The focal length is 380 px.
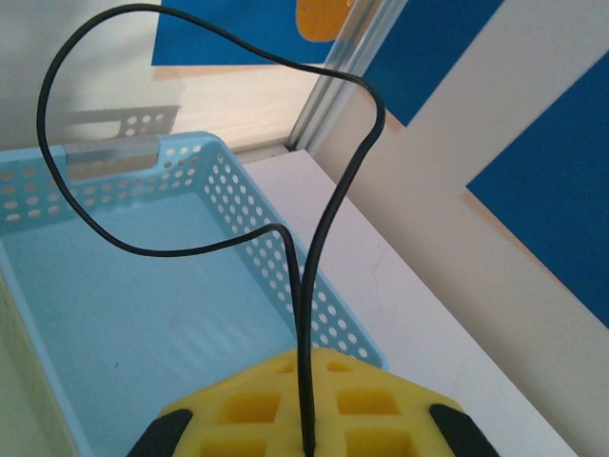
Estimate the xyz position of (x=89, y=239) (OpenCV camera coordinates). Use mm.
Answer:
(-199, 11, 344)

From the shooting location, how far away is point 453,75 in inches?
17.51

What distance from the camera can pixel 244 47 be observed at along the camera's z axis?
391 mm

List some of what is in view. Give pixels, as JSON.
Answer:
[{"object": "single black cable", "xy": [304, 305]}]

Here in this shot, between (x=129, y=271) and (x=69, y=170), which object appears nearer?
(x=69, y=170)

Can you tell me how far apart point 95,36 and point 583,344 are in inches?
22.99

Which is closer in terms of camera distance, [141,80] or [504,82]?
[141,80]

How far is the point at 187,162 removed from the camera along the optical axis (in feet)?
1.29

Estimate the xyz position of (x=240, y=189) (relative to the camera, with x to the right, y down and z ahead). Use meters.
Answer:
(-0.066, -0.039, 0.380)

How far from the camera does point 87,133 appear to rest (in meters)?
0.35

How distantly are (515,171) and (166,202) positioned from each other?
0.40 metres

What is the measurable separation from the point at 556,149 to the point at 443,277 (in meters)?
0.21

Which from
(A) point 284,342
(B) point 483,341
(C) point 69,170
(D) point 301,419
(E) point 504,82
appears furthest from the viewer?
(B) point 483,341

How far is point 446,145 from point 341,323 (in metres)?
0.28

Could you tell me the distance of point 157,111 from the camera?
1.281 feet

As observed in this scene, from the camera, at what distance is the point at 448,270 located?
521 mm

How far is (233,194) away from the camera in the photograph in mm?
388

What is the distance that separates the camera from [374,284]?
478 mm
